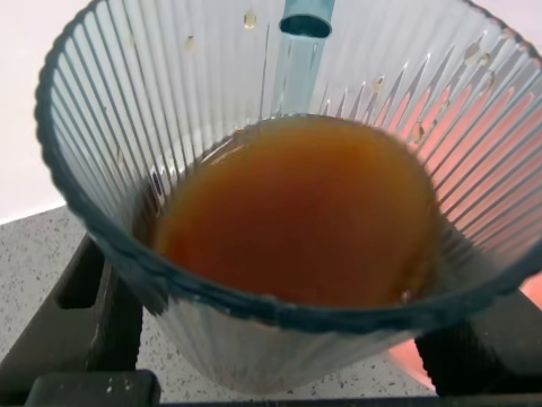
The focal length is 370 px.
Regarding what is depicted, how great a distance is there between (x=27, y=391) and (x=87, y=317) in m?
0.016

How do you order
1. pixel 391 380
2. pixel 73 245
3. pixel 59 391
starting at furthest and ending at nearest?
pixel 73 245, pixel 391 380, pixel 59 391

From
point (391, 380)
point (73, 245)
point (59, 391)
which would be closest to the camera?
point (59, 391)

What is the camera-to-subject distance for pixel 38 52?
21.5 cm

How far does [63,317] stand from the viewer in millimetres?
70

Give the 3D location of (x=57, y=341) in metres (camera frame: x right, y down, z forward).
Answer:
(-0.041, 0.026, 0.066)

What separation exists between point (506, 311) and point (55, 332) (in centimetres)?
9.1

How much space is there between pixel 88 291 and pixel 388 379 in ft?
0.636

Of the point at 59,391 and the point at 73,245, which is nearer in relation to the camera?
the point at 59,391

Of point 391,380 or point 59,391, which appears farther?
point 391,380

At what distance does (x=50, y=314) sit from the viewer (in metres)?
0.070

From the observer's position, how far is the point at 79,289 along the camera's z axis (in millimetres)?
77

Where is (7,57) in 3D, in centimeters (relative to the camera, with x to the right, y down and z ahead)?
(-16.6, -9.2, 21.3)

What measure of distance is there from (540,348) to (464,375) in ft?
0.049

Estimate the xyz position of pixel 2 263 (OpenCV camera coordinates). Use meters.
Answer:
(-0.252, 0.057, 0.318)

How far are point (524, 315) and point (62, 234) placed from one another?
1.134 feet

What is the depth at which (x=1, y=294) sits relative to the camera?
0.986ft

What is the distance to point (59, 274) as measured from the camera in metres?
0.299

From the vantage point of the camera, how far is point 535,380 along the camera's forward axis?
69 millimetres

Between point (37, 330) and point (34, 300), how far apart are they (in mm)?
278

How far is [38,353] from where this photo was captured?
0.063 metres

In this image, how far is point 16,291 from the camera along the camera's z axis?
29.9 centimetres
